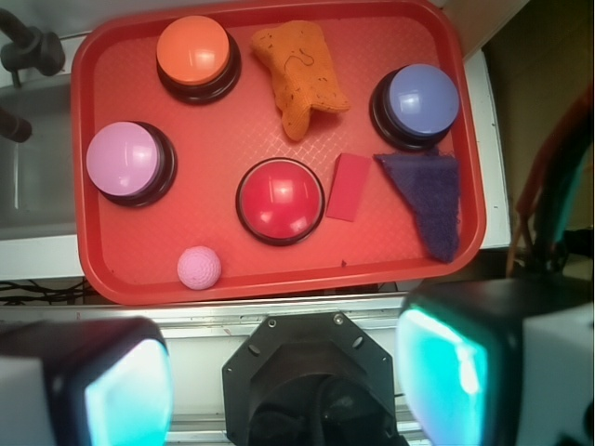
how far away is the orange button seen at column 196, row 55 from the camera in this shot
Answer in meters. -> It's 0.287 m away.
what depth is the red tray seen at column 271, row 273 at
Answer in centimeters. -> I'd estimate 31.1 cm.
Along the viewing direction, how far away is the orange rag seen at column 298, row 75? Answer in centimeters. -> 27.1 cm from the camera.
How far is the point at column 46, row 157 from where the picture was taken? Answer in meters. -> 0.330 m.
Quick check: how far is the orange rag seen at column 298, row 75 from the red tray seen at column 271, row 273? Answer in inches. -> Approximately 7.4 in.
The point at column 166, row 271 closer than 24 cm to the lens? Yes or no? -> No
